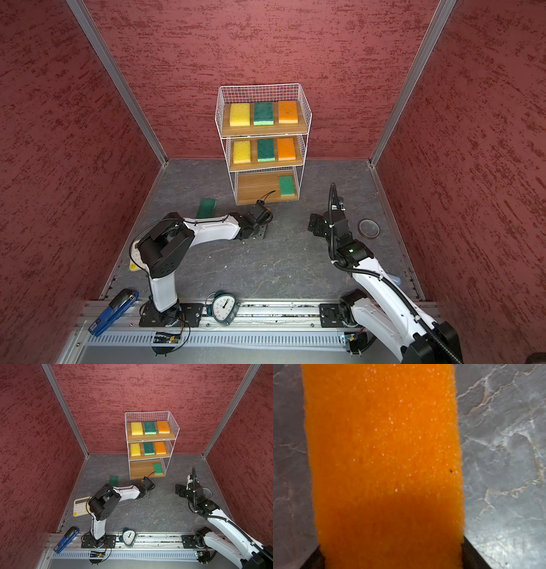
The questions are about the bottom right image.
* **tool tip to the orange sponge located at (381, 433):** 0.05 m.
